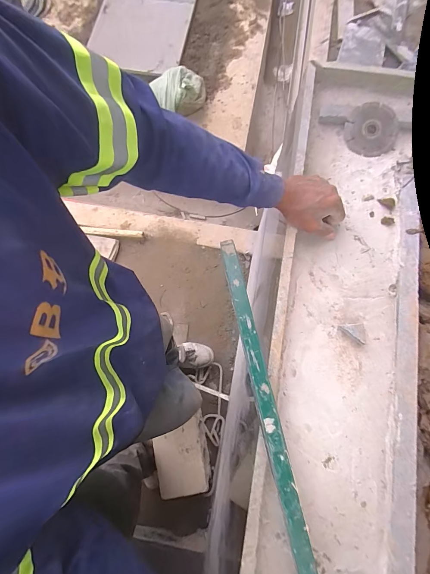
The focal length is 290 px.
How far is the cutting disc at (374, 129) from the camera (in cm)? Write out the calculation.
Opposite edges: (371, 101), (371, 158)
Actual size ≈ 11.0 cm
Size in pixels = 158 - 101 = 57 px
Depth = focal length · actual size / size in pixels = 290 · 11.0 / 57 = 56.0 cm
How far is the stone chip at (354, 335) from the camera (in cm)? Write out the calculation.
Opposite edges: (338, 329), (365, 329)
Actual size ≈ 4.4 cm
Size in pixels = 365 - 338 = 27 px
Depth = focal length · actual size / size in pixels = 290 · 4.4 / 27 = 47.3 cm
